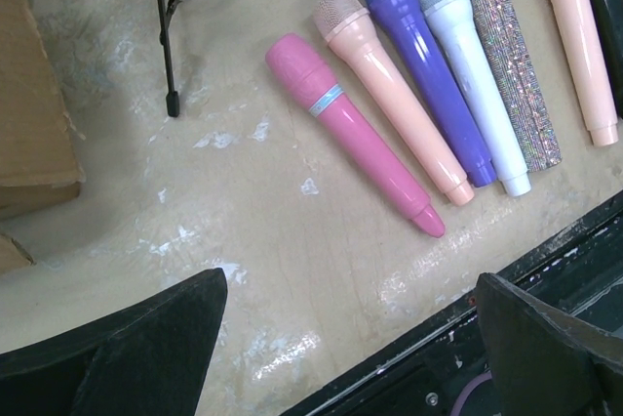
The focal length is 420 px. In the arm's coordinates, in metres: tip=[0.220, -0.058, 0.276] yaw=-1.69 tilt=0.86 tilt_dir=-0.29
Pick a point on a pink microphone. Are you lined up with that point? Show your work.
Pink microphone: at (303, 73)
Spot straight below the gripper: (307, 236)
Offset right in the image ≈ -0.007 m
Offset up in the image ≈ 0.143 m
Image right, in the arm's axes = (cos(yaw), sin(yaw)) = (cos(-1.69), sin(-1.69)) = (-0.119, -0.993)
Image up, in the arm's axes = (-sin(yaw), cos(yaw)) = (0.993, -0.119)
Move = offset right · image right + offset up · image up = -0.007 · (-0.119, -0.993) + 0.143 · (0.993, -0.119) = (0.143, -0.010) m
Target = tip + move = (0.220, -0.058) + (0.143, -0.010) = (0.363, -0.068) m
Distance to move = √(0.143² + (-0.010)²) = 0.143 m
Lined up (within 0.02 m)? 0.143 ≥ 0.02, so no
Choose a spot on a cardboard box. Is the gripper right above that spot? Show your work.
Cardboard box: at (17, 173)
Spot straight below the gripper: (307, 236)
Offset right in the image ≈ -0.183 m
Offset up in the image ≈ 0.046 m
Image right, in the arm's axes = (cos(yaw), sin(yaw)) = (cos(-1.69), sin(-1.69)) = (-0.119, -0.993)
Image up, in the arm's axes = (-sin(yaw), cos(yaw)) = (0.993, -0.119)
Move = offset right · image right + offset up · image up = -0.183 · (-0.119, -0.993) + 0.046 · (0.993, -0.119) = (0.067, 0.176) m
Target = tip + move = (0.220, -0.058) + (0.067, 0.176) = (0.287, 0.118) m
Distance to move = √(0.067² + 0.176²) = 0.188 m
Lined up (within 0.02 m)? 0.188 ≥ 0.02, so no
